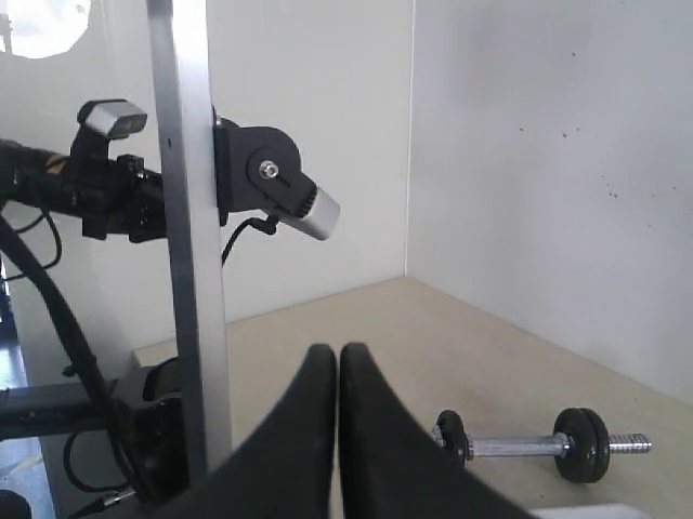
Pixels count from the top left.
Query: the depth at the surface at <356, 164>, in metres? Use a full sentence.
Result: The surface at <356, 164> appears at a camera distance of 1.280 m.
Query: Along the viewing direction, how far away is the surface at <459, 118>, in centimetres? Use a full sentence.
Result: Relative to the camera, the surface at <459, 118> sits at a depth of 119.3 cm.
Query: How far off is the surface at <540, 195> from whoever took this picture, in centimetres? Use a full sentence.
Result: The estimated depth of the surface at <540, 195> from the camera is 104.6 cm.
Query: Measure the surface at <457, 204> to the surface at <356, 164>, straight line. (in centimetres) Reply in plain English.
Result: Straight-line distance, the surface at <457, 204> to the surface at <356, 164>: 25.6 cm.
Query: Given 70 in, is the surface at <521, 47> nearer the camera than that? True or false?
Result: True
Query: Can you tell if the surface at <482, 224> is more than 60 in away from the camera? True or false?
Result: False
